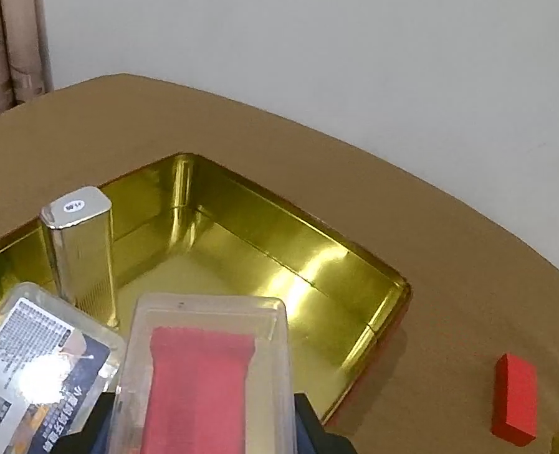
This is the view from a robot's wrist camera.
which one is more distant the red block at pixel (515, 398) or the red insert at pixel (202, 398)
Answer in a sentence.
Between the red block at pixel (515, 398) and the red insert at pixel (202, 398), the greater distance from the camera belongs to the red block.
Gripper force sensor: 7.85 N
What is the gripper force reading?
7.85 N
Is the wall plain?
Yes, the wall is plain.
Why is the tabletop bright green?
The tabletop is actually brown, not bright green.
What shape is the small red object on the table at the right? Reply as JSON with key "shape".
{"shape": "rectangular block"}
